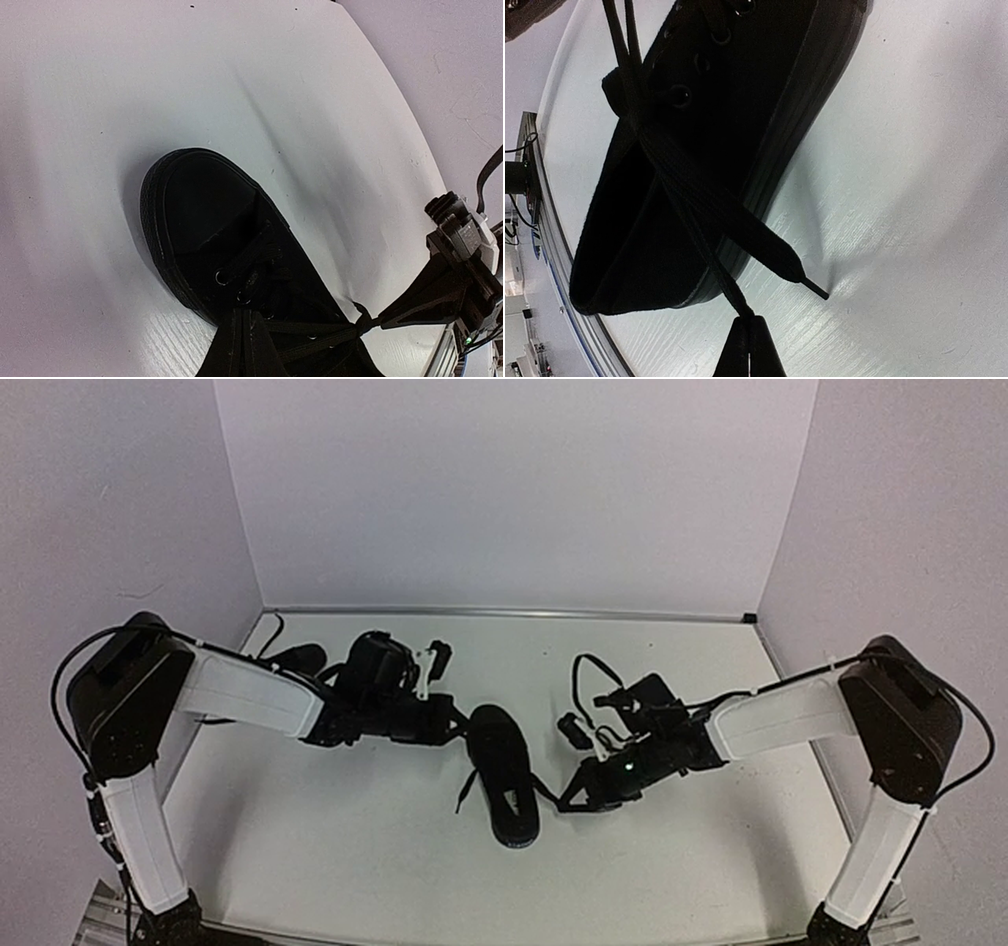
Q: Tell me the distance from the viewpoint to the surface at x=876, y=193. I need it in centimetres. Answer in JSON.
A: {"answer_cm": 10}
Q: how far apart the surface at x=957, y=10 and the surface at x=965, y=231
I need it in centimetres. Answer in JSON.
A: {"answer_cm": 9}
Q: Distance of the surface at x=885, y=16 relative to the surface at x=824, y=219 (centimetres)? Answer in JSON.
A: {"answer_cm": 10}
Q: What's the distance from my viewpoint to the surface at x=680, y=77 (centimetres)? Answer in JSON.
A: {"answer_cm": 9}
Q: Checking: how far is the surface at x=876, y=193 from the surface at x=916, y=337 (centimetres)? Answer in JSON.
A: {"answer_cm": 6}
